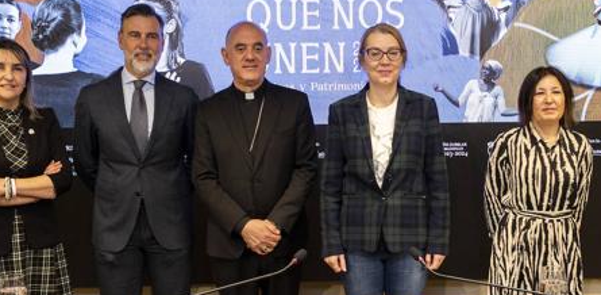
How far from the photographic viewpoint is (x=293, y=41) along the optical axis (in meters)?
3.85

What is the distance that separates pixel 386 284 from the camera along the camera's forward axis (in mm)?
3035

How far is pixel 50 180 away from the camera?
3190mm

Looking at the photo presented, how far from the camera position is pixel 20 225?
3193 millimetres

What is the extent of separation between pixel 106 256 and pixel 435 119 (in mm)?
1580

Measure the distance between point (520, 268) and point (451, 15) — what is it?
4.87 ft

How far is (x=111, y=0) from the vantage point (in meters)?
3.85

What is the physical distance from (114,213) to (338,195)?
101 cm

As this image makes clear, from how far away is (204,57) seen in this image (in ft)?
12.7

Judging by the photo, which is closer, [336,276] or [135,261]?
[135,261]

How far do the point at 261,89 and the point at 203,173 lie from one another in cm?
46

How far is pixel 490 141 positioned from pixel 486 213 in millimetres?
733

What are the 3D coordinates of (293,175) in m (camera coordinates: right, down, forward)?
(-0.03, 0.12, 3.14)

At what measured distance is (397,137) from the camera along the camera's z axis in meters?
2.93

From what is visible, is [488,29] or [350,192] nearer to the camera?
[350,192]

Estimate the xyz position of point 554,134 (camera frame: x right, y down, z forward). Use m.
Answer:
(1.09, -0.06, 2.98)

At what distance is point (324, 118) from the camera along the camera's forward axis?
3852 millimetres

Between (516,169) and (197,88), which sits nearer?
(516,169)

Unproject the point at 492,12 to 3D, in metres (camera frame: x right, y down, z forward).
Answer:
(1.03, -0.72, 3.76)

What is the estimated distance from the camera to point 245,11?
3848 millimetres

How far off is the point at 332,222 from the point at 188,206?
28.7 inches
